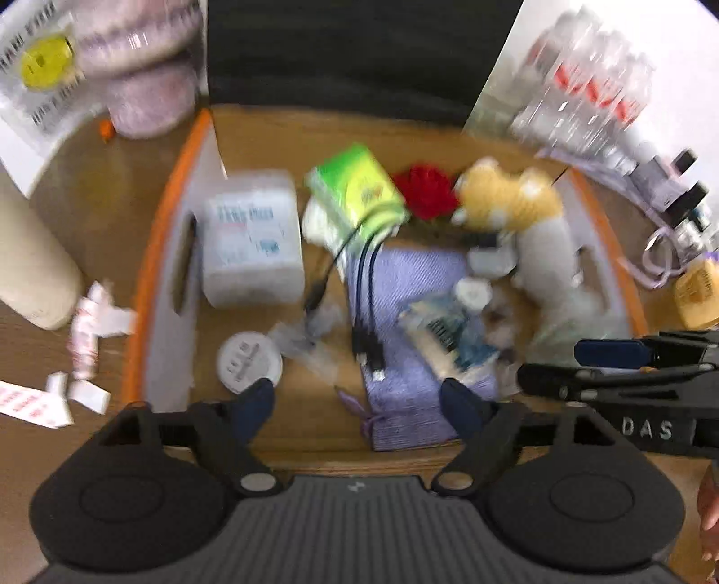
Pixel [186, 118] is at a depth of 294 millimetres.
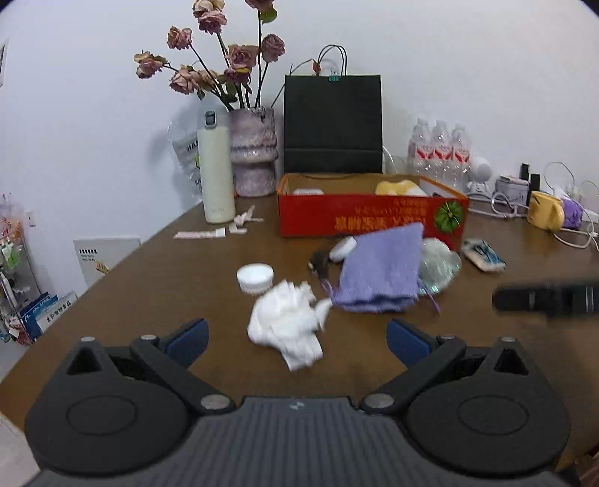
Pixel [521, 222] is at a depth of 526 millimetres.
